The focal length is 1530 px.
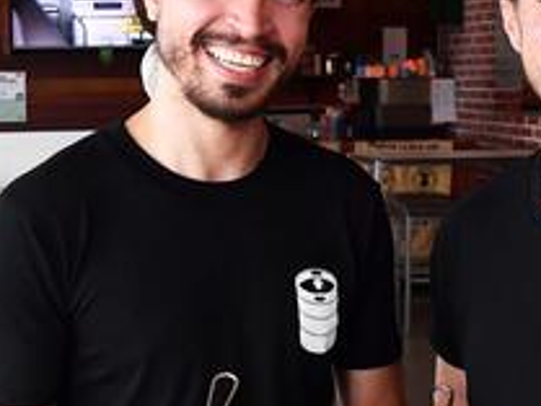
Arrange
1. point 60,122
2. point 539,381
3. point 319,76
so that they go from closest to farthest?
point 539,381 → point 60,122 → point 319,76

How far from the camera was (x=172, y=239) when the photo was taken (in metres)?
1.89

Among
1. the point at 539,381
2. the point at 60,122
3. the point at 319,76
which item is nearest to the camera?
the point at 539,381

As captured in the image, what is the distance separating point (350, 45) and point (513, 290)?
484 inches

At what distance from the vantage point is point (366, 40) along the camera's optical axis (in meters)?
14.0

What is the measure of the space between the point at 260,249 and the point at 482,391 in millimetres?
329

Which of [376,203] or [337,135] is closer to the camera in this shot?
[376,203]

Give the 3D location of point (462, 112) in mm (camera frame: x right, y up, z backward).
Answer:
(1606, 761, -12788)

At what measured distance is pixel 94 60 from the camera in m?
8.65

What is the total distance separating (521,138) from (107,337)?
10.1 metres

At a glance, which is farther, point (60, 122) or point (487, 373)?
point (60, 122)

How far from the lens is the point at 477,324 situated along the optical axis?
72.6 inches

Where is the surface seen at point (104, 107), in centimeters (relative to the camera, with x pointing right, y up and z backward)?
(-92, 53, -872)

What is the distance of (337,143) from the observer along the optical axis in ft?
36.0

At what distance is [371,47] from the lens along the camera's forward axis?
14.0 meters

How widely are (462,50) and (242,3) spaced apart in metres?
11.3

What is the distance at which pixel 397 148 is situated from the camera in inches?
416

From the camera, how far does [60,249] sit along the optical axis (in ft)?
6.11

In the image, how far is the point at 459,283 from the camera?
1.92 meters

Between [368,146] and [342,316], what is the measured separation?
8.65m

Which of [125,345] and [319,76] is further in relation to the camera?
[319,76]

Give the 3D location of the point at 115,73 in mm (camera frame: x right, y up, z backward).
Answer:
(-859, 718, -8692)

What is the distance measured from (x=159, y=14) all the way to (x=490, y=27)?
418 inches
